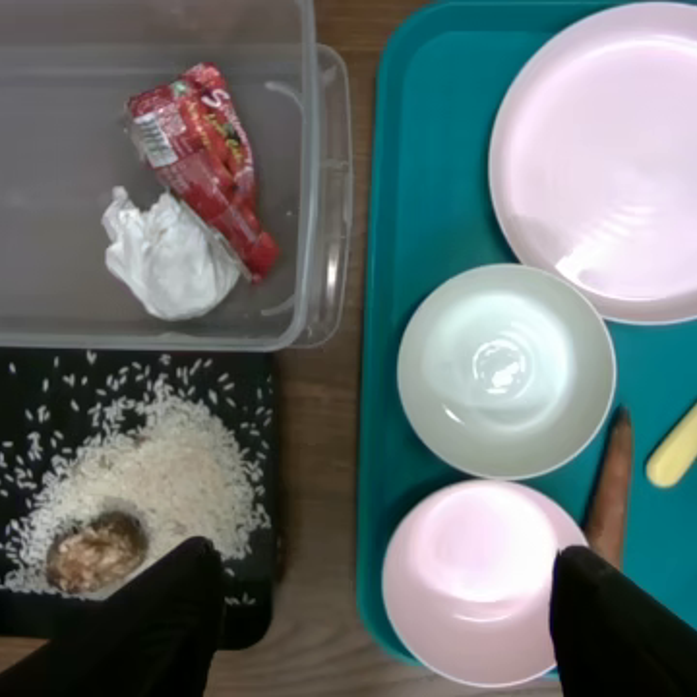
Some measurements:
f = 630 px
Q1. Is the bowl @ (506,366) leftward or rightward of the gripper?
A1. right

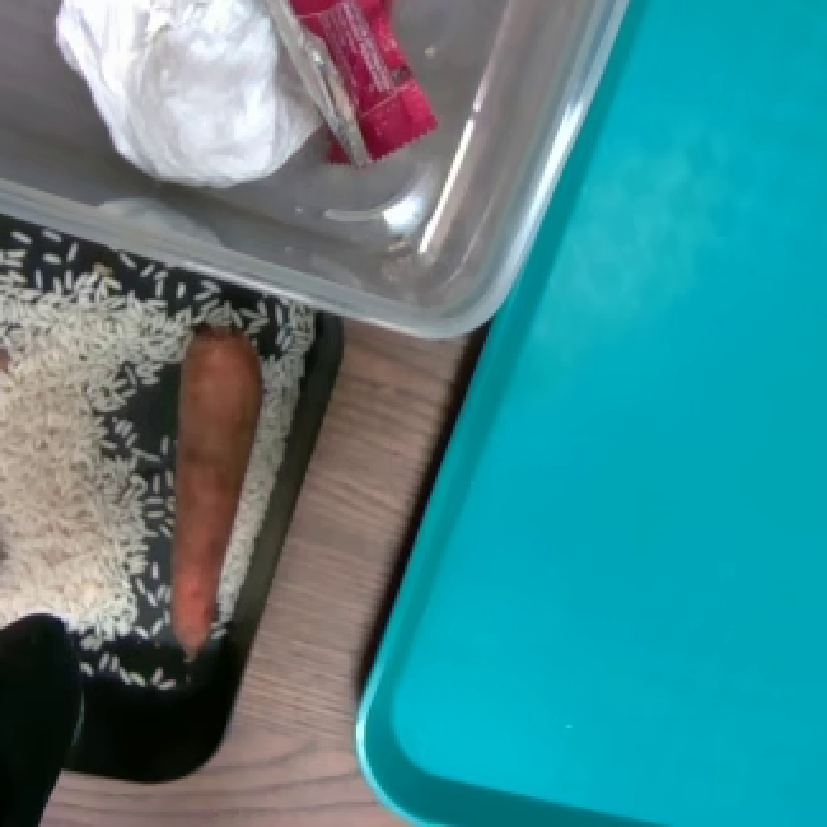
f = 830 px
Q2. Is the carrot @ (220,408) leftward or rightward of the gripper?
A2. left

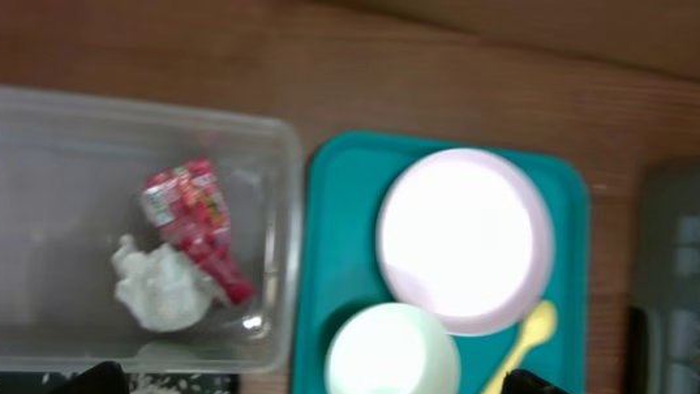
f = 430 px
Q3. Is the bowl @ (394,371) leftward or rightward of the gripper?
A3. right

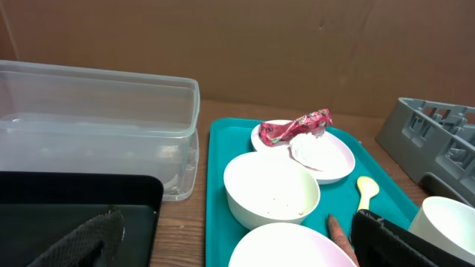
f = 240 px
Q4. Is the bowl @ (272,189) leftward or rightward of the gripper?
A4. right

